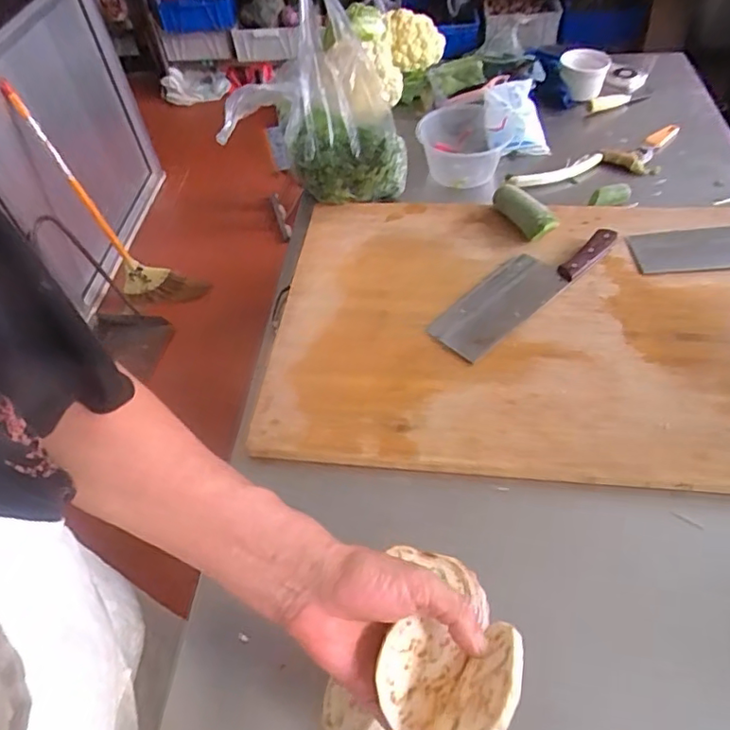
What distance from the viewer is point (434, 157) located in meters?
1.029

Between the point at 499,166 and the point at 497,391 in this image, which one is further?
the point at 499,166

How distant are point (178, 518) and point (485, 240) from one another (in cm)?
69.2

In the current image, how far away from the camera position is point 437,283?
2.864 feet

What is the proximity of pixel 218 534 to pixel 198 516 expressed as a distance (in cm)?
1.8

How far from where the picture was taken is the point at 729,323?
772mm

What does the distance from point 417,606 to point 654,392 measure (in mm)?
482

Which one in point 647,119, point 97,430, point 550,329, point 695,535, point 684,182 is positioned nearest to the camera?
point 97,430

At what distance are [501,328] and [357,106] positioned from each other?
0.490 meters

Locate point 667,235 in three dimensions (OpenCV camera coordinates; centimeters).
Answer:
(46.9, -20.1, 88.9)

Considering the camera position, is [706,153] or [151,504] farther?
[706,153]

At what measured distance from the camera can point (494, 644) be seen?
1.268ft

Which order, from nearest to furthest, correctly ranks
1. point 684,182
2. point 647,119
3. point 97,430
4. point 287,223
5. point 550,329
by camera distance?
point 97,430 → point 550,329 → point 684,182 → point 647,119 → point 287,223

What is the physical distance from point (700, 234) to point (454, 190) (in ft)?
1.383

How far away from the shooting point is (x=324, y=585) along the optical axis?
0.376 meters

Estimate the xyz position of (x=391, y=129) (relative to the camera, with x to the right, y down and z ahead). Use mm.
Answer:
(43, -394, 956)

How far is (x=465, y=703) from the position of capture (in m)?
0.374

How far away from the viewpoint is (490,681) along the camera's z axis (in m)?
0.367

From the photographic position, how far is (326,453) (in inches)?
27.33

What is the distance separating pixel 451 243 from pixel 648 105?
629mm

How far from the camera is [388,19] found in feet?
4.019

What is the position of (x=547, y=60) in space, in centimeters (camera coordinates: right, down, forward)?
(38.9, -64.6, 121.5)

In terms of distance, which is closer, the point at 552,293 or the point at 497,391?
the point at 497,391
